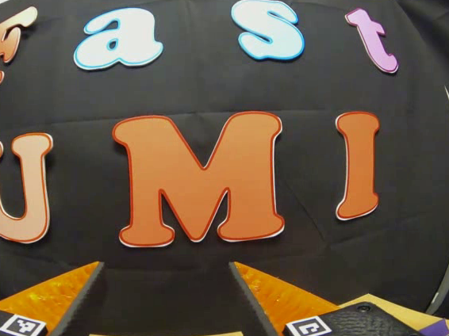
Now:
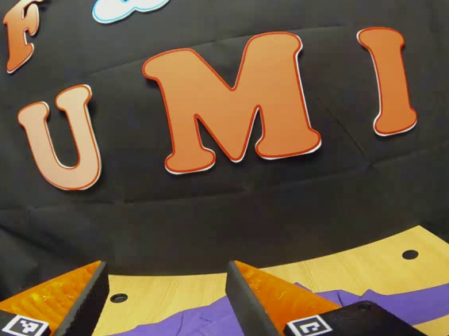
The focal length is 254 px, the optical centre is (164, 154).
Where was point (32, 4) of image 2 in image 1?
[16, 27]
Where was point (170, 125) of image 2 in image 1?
[131, 196]
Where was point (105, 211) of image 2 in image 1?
[47, 269]
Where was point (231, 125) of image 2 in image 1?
[196, 205]
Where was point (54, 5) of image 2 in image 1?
[38, 34]
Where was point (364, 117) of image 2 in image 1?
[328, 202]
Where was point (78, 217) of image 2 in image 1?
[17, 268]
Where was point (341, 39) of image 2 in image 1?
[320, 123]
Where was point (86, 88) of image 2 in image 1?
[48, 138]
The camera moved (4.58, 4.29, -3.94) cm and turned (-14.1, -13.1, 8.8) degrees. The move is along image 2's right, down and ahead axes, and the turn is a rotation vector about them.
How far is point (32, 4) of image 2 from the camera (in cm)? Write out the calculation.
Match in image 1: (16, 27)
Lens distortion: too large to triangulate
Depth ≈ 69.4 cm
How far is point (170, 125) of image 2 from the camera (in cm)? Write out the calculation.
Match in image 1: (131, 196)
Lens distortion: too large to triangulate
Depth ≈ 61.3 cm
